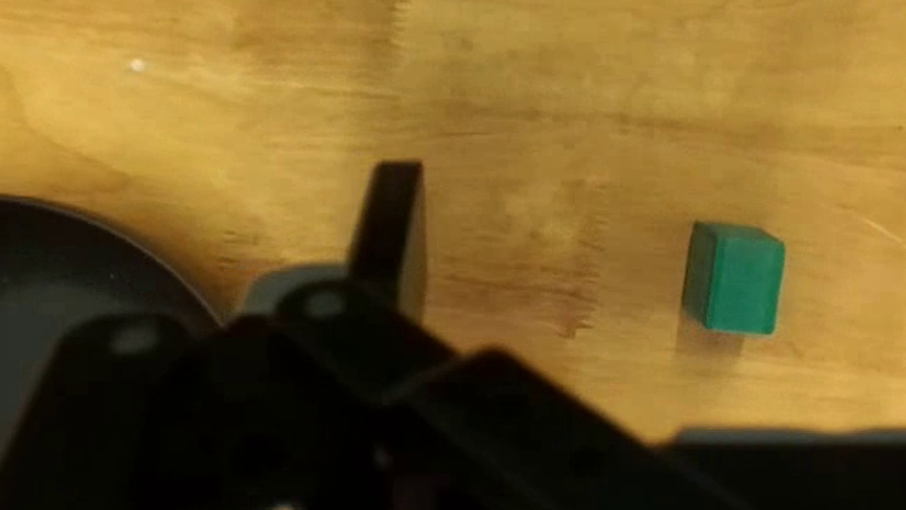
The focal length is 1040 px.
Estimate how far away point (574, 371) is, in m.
0.39
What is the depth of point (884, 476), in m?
0.09
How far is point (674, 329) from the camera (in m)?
0.39
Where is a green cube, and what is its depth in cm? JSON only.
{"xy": [738, 276], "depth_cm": 35.2}
